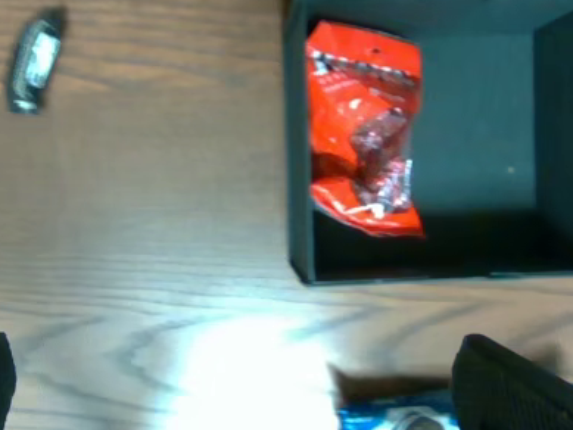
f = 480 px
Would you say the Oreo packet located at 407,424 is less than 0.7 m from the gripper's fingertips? Yep
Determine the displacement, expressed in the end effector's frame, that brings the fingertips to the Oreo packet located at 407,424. 0.129 m right, 0.231 m down and 0.164 m forward
